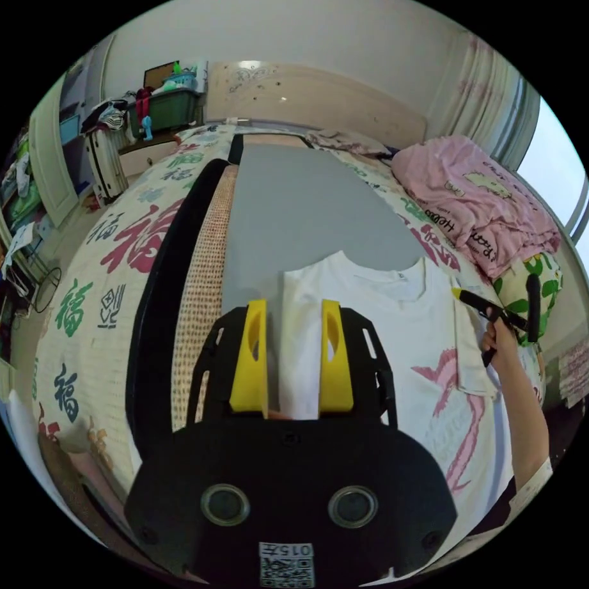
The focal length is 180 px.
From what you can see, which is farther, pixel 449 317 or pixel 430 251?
pixel 430 251

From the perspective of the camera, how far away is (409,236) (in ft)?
1.536

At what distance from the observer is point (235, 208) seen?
1.279 feet

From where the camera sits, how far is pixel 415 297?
0.316 m

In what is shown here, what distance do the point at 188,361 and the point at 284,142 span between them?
4.196ft

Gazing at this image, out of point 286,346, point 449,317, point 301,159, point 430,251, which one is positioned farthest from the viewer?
point 301,159

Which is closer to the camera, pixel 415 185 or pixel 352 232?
pixel 352 232

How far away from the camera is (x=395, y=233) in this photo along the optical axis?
0.457 metres

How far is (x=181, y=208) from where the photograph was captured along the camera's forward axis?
34.2 cm

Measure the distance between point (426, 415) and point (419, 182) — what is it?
1093mm

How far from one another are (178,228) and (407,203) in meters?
0.902

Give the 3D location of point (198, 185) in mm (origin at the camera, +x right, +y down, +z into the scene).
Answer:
(-270, -309, 410)

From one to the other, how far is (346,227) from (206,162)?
0.673m

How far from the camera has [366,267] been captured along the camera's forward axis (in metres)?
0.342

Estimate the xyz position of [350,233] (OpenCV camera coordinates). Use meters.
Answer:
(0.134, -0.145, 0.401)

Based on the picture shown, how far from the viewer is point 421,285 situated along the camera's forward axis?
13.46 inches

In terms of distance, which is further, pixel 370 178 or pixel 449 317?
pixel 370 178

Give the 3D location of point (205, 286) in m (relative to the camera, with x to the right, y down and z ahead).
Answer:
(-0.143, -0.013, 0.267)

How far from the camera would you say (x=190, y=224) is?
0.328 metres

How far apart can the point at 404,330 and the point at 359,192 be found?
0.540 metres

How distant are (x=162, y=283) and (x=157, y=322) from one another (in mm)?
67

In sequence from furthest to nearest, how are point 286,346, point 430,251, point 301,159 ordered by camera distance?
point 301,159 → point 430,251 → point 286,346

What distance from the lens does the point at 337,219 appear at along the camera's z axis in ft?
1.416
